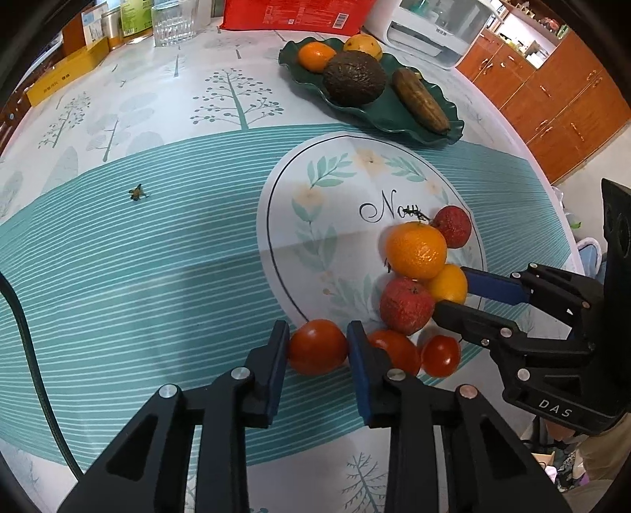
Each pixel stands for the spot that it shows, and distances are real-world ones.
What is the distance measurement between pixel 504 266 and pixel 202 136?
31.2cm

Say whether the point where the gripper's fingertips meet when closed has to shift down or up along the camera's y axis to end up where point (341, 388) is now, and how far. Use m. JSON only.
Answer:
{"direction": "down", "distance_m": 0.035}

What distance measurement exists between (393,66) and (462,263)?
31.3cm

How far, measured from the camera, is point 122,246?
12.0cm

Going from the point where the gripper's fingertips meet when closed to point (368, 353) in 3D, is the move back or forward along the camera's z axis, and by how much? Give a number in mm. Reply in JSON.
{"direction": "back", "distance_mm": 38}

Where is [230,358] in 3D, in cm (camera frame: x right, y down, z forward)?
(-4.5, 4.9, 11.9)

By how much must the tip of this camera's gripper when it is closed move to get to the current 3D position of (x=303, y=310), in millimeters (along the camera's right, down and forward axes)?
(-6, -10, 6)

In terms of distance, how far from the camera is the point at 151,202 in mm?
134

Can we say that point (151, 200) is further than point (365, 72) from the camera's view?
No

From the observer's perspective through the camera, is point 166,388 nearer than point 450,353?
Yes

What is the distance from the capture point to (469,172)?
9.18 inches

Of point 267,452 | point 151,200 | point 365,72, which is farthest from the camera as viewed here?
point 365,72

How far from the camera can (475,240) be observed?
195 mm

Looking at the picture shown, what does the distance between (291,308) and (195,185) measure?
10.5 centimetres

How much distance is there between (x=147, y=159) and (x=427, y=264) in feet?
0.70

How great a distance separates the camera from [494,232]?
0.21 meters

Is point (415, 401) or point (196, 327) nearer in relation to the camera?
point (415, 401)

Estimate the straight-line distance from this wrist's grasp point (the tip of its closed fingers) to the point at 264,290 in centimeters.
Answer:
3.6

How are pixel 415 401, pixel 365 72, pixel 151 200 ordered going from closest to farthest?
1. pixel 415 401
2. pixel 151 200
3. pixel 365 72

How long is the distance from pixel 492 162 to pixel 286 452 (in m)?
0.42

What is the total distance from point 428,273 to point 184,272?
0.14 metres

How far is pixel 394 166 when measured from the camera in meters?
0.20

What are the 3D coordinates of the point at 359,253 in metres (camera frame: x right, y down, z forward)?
(0.030, -0.009, 0.157)

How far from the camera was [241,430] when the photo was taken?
60 mm

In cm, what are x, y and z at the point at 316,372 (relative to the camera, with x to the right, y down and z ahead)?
(0.1, 5.3, 11.4)

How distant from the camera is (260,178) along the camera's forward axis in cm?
15.8

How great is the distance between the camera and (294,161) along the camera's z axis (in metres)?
0.17
